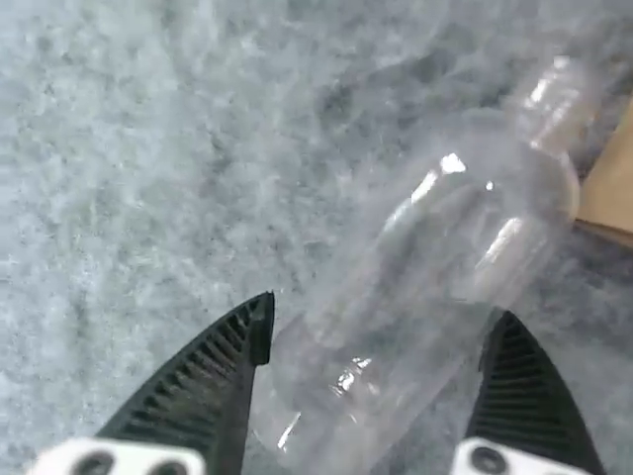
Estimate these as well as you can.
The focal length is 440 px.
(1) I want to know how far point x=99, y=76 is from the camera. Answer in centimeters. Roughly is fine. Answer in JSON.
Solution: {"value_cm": 17}
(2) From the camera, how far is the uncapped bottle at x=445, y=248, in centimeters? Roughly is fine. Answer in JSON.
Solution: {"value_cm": 14}
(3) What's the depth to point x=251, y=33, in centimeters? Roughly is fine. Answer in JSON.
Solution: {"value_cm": 15}
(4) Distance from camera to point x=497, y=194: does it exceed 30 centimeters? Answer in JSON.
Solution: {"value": false}
